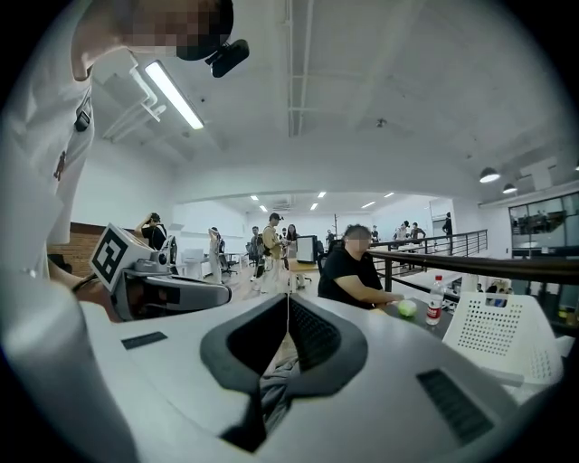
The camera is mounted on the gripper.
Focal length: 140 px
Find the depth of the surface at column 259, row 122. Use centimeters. About 219.3 centimeters.
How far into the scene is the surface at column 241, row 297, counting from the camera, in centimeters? 268.9 centimeters, roughly.
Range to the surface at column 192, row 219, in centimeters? Approximately 328.8 centimeters.
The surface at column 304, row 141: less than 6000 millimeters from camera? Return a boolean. True
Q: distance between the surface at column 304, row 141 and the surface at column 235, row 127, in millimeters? About 1440 millimeters.
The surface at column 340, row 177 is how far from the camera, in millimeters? The camera is 2606 millimeters from the surface at column 340, row 177.
